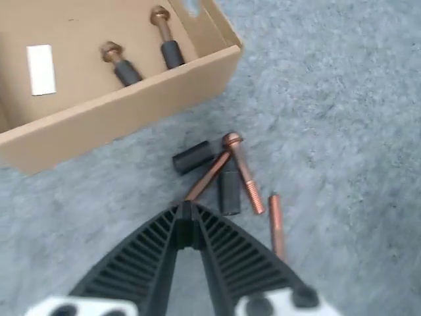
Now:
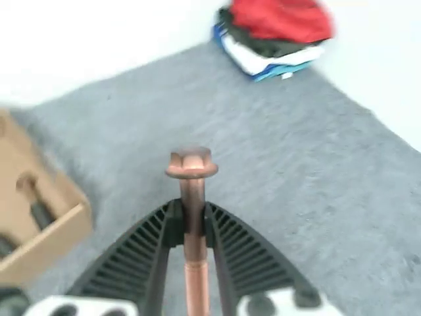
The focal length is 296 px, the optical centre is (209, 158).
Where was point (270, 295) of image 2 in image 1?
on the gripper
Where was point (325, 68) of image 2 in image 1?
out of view
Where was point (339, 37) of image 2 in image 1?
out of view
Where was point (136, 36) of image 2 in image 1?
out of view
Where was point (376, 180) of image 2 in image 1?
out of view
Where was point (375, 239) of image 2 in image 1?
out of view
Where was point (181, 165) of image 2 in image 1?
moved
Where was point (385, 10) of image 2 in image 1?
out of view
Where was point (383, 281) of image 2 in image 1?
out of view
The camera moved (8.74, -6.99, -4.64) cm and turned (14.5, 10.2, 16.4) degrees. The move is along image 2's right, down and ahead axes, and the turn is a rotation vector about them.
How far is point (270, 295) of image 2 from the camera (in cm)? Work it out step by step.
In image 1: it moves with the camera, so can't triangulate
Depth: about 7.4 cm
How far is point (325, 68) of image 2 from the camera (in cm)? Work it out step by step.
In image 1: out of view, so can't triangulate
Depth: about 62.3 cm
